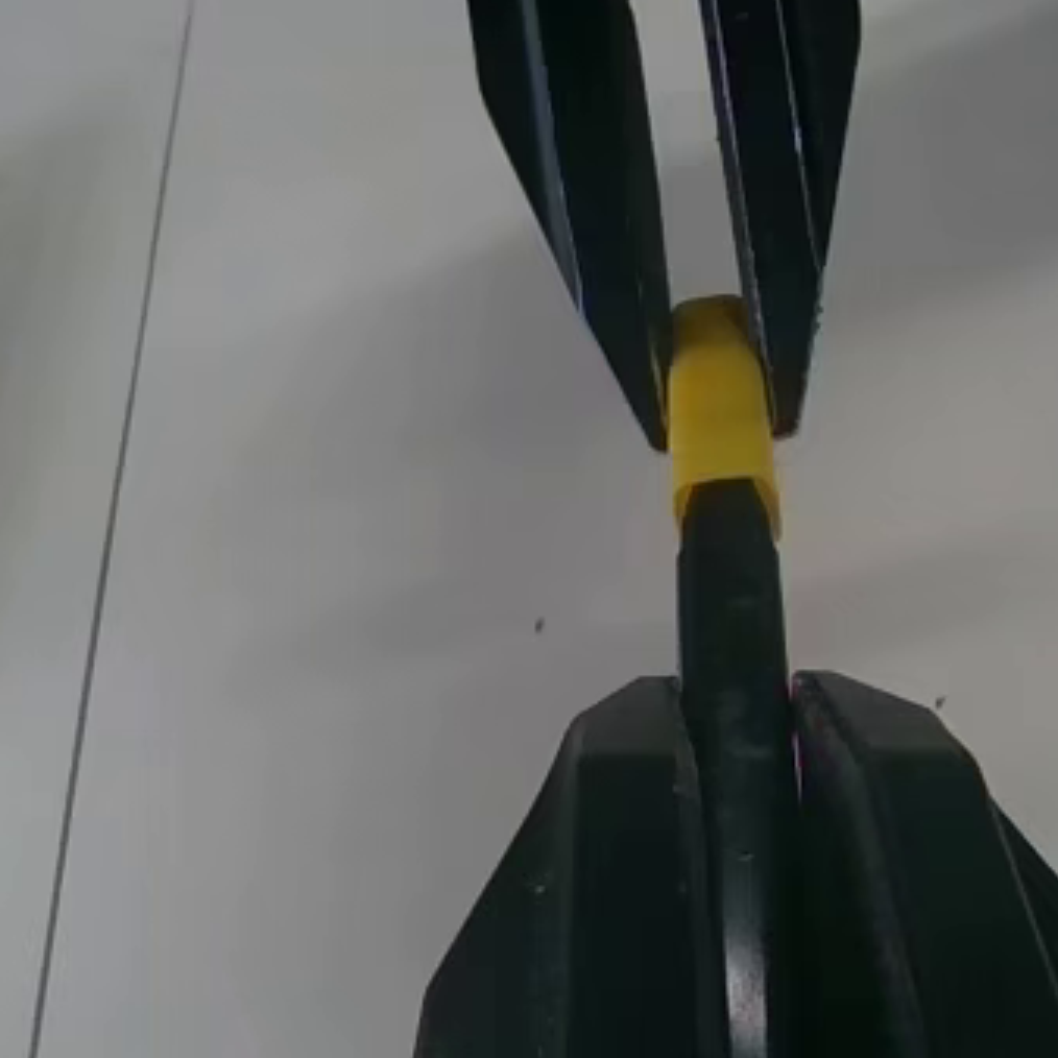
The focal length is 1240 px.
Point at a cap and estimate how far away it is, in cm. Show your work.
Pixel: (712, 417)
Endpoints: (664, 425), (767, 414)
Size in the image = √((767 - 664)² + (425 - 414)²) = 104 px
Physical size ≈ 1.0 cm
Depth = focal length · physical size / size in the image = 1240 · 1.0 / 104 = 11.9 cm
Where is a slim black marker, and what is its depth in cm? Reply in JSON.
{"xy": [724, 602], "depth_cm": 10.0}
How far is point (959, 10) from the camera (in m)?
0.24
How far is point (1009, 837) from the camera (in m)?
0.07
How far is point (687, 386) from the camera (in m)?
0.12
